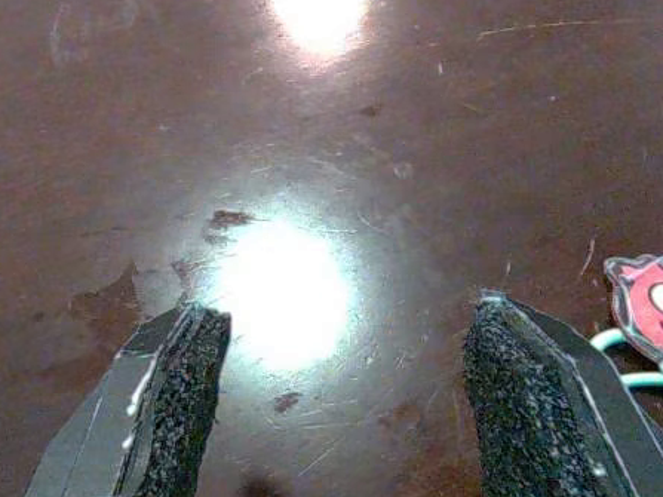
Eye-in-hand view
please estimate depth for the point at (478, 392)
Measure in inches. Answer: 4.0 in
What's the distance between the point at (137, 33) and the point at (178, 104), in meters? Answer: 0.048 m
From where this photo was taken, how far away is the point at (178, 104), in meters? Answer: 0.205 m
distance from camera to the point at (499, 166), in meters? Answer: 0.185 m
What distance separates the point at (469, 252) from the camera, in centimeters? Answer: 16.9 cm
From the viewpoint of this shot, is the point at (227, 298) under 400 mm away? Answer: yes
